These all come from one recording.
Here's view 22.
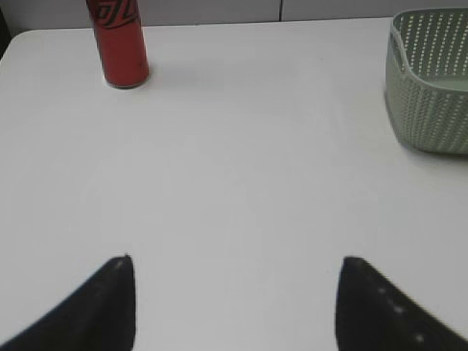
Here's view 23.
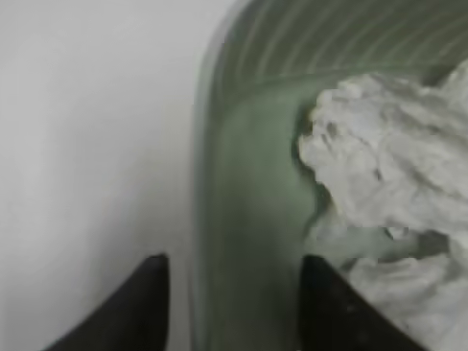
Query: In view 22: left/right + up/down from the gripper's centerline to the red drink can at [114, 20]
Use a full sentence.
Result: To point right at the red drink can at [114, 20], I need to shift 0.117 m left and 0.037 m up.
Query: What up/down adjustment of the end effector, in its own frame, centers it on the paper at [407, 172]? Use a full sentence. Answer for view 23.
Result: In the eye-in-hand camera, the up/down gap between the gripper's aim and the paper at [407, 172] is 0.016 m up.
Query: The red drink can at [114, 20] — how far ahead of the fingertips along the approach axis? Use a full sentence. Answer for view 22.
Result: The approach-axis offset between the TCP and the red drink can at [114, 20] is 0.404 m.
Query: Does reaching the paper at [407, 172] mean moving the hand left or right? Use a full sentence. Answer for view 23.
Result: Horizontally, the paper at [407, 172] is offset from the gripper to the right.
